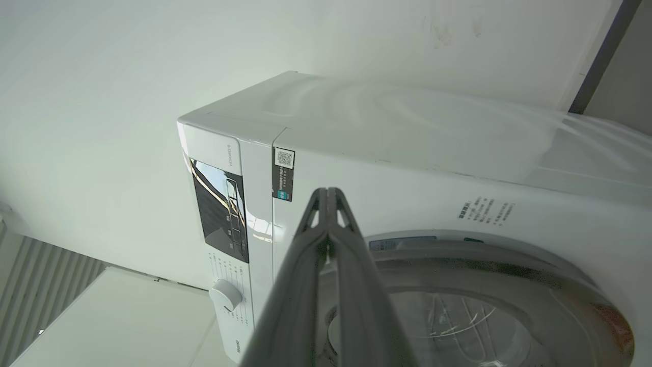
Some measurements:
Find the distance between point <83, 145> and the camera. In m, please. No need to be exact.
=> 1.2
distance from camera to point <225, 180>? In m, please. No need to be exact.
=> 0.3
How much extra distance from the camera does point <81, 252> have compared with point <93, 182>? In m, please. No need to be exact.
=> 0.4
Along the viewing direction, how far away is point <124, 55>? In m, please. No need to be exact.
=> 0.9
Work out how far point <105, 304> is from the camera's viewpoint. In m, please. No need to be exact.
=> 1.5
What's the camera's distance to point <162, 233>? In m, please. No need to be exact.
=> 1.4
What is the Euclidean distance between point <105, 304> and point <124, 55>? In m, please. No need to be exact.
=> 1.4
